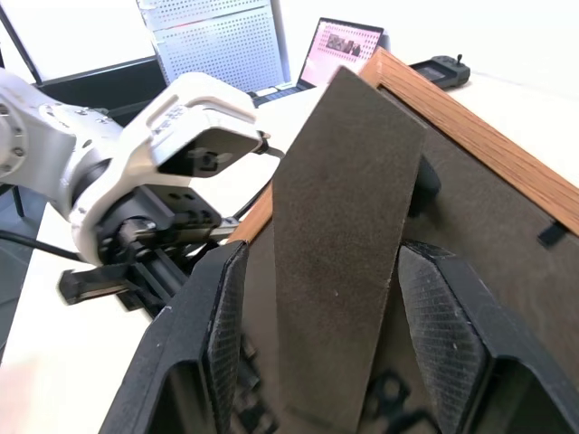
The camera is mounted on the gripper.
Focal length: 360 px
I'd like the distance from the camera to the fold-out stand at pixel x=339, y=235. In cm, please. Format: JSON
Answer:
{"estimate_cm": 11.0}
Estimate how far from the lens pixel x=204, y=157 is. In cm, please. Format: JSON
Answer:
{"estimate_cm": 17.4}
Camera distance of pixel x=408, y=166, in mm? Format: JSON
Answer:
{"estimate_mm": 101}
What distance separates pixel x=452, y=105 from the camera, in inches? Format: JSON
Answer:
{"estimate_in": 4.2}
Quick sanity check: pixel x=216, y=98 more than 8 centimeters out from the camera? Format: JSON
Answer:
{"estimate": true}
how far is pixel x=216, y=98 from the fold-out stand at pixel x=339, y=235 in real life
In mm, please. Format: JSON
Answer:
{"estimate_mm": 88}
